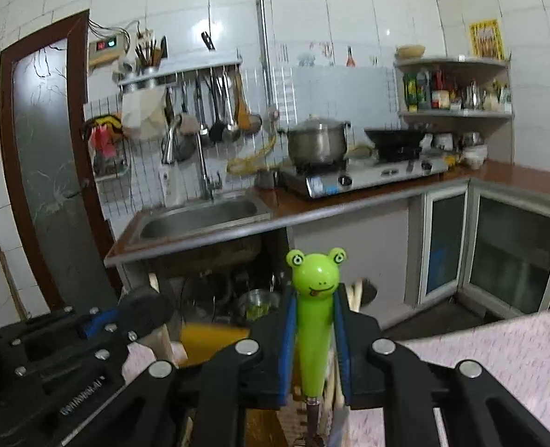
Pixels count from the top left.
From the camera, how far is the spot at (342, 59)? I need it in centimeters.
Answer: About 137.7 cm from the camera.
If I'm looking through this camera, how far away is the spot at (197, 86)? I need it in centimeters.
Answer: Estimated at 117.4 cm.
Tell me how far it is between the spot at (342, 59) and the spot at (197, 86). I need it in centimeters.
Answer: About 80.7 cm, straight-line.
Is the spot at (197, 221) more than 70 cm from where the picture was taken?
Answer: Yep.
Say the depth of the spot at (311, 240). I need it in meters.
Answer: I'd say 1.019 m.
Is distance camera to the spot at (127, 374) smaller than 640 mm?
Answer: Yep.
